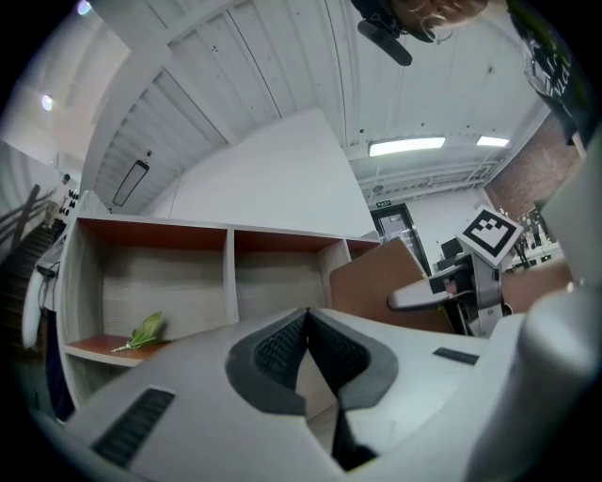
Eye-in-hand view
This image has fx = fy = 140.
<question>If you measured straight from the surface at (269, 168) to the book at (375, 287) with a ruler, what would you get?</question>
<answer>112cm</answer>
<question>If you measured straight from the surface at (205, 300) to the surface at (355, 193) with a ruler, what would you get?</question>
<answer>84cm</answer>
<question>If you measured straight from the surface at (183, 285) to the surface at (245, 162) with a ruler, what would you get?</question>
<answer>126cm</answer>
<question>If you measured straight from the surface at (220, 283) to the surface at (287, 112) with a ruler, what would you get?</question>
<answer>179cm</answer>
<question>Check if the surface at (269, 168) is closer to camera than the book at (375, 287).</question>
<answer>No</answer>
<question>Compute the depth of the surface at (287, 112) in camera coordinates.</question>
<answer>126cm</answer>
